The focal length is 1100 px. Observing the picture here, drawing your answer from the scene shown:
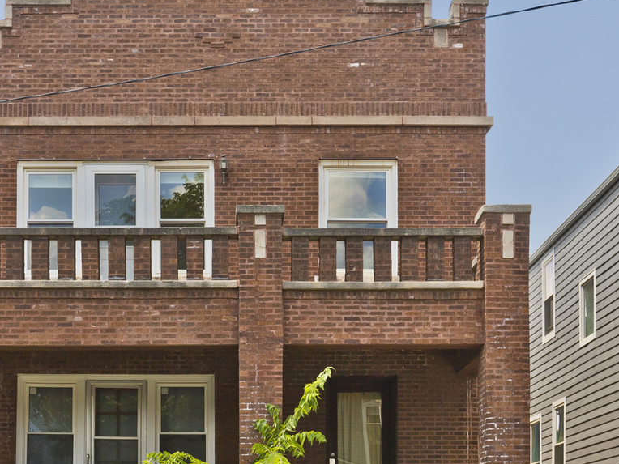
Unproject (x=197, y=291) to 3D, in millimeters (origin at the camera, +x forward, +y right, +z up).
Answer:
(12434, -1270, -667)

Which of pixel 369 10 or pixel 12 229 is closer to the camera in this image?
pixel 12 229

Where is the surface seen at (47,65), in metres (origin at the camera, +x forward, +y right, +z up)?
(14.79, -3.53, 2.25)

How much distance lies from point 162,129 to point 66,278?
3152mm

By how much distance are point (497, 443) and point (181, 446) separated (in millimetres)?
4192

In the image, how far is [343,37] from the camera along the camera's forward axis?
1525cm

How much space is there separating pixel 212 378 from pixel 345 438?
1.98m

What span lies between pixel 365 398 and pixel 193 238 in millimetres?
3630

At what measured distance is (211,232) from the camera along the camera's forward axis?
1267 cm

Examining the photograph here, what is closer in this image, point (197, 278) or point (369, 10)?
point (197, 278)

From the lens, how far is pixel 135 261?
12.6 metres

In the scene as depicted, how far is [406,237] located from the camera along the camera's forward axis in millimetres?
12854

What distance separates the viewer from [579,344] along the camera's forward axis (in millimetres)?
18490

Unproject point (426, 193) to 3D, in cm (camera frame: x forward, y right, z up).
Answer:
(1488, 154, 50)

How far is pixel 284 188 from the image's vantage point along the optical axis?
48.6 feet

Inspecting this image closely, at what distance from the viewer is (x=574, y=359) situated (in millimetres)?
18787

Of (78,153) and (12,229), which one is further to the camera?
(78,153)

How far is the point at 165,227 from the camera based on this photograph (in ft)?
41.0

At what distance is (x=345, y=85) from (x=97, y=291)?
478 centimetres

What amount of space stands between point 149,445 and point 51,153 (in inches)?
162

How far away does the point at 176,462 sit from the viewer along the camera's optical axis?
449 inches
